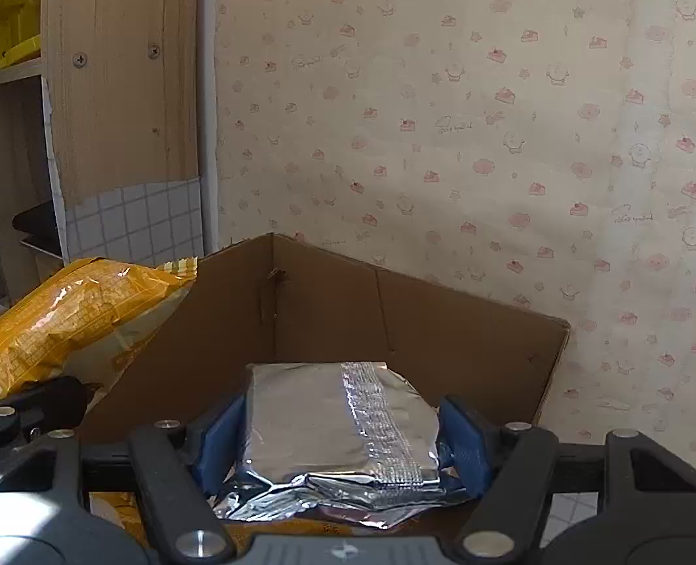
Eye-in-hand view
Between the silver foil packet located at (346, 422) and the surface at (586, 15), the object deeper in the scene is the surface at (586, 15).
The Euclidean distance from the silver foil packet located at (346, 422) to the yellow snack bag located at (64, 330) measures 9.7 cm.
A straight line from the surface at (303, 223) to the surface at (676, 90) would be 25.7 cm long.
